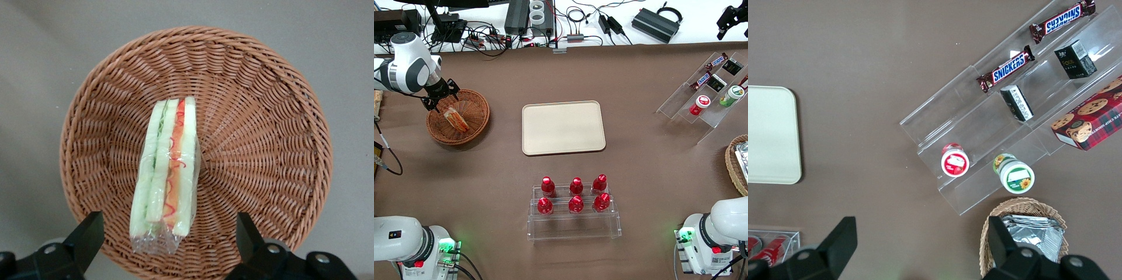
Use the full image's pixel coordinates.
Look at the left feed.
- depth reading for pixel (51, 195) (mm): 316
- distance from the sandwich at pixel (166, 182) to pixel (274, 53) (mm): 160
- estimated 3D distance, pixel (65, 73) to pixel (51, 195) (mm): 170
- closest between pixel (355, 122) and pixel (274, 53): pixel (274, 53)
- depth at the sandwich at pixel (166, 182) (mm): 193
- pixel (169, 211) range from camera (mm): 182
